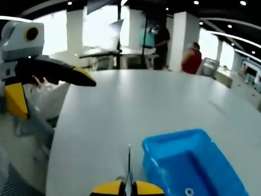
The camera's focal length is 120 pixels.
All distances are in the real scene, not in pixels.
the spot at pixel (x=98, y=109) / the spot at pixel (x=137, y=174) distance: 8.2 inches
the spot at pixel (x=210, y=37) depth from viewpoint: 145.0 inches
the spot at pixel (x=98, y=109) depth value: 12.6 inches
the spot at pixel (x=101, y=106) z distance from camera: 13.2 inches
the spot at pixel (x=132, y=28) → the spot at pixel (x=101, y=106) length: 159.7 inches
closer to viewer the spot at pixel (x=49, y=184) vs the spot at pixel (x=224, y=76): The spot at pixel (x=49, y=184)
